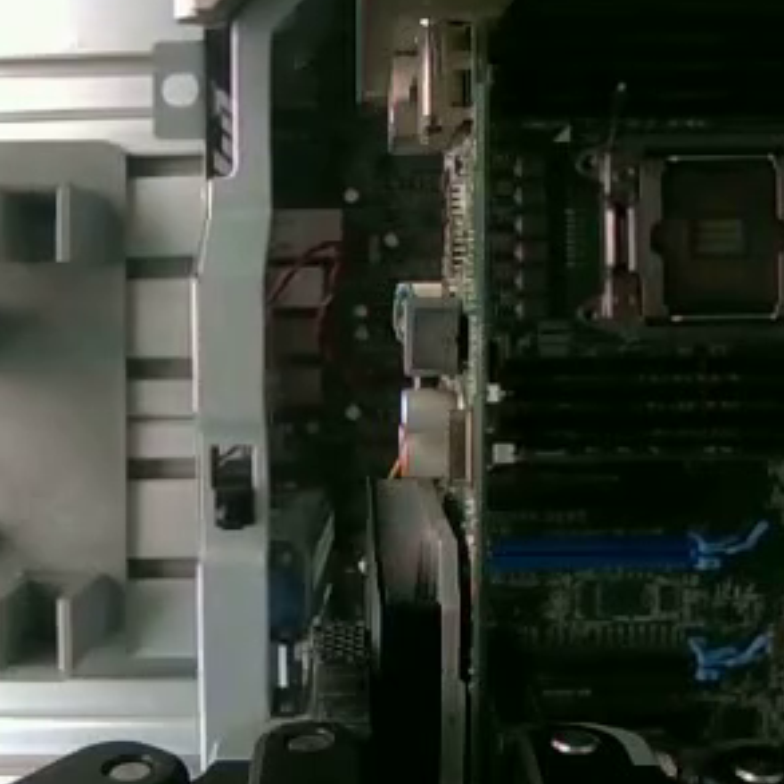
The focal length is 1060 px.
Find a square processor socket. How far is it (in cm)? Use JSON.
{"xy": [718, 220], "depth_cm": 38.6}
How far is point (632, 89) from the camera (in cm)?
38.7
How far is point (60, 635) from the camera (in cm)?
37.5
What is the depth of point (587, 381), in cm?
38.8
